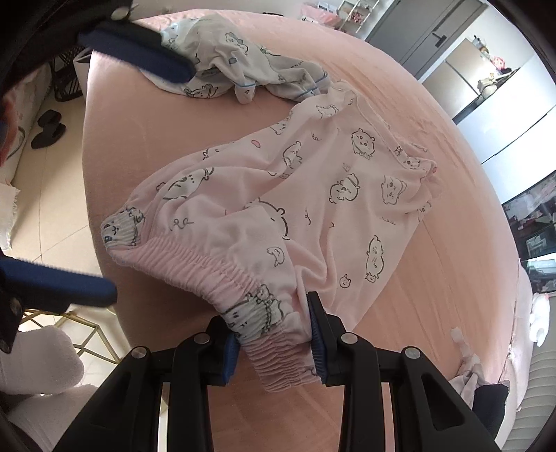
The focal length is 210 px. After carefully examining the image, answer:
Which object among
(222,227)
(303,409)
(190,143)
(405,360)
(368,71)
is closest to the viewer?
(405,360)

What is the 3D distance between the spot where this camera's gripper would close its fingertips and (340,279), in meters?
0.051

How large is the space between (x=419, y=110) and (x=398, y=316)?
2.090 ft

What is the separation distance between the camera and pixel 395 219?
186 mm

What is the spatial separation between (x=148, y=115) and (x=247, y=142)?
0.120 m

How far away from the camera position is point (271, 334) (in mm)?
90

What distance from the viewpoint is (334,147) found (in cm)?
18.5

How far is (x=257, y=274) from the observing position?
3.68 inches

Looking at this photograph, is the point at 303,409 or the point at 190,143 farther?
the point at 190,143

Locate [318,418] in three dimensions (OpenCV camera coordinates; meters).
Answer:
(0.031, 0.133, 0.123)

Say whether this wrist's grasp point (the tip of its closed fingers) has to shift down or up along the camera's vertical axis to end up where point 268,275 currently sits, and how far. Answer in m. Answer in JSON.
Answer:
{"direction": "up", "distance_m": 0.022}

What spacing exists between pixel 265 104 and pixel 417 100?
2.191ft

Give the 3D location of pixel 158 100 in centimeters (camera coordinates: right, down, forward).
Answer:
(-12.9, -15.5, 17.2)

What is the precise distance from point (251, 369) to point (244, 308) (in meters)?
0.067

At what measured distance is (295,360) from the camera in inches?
3.78

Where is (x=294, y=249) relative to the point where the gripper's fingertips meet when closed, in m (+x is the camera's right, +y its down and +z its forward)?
(0.009, -0.033, 0.006)

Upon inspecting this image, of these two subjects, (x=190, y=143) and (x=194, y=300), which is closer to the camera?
(x=194, y=300)

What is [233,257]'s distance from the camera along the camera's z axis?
93 mm

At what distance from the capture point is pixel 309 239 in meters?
0.146

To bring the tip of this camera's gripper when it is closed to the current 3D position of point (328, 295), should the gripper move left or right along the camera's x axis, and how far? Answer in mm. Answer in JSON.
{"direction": "right", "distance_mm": 34}

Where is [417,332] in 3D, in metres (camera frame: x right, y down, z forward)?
(0.151, 0.095, 0.183)

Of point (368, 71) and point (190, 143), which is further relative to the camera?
point (368, 71)

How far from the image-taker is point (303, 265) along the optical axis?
0.449 ft

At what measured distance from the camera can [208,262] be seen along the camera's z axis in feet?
0.298

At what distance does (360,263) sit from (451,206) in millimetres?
307

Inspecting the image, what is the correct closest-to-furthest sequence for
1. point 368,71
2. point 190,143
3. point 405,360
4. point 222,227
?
point 405,360 < point 222,227 < point 190,143 < point 368,71

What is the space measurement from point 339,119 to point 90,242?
251 millimetres
